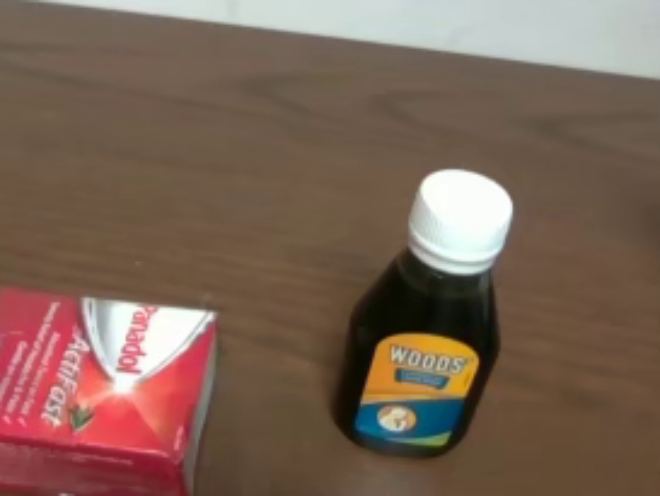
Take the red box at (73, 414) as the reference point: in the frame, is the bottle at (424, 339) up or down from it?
up
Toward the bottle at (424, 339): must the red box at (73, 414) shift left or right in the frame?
right
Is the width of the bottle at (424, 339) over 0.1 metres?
no
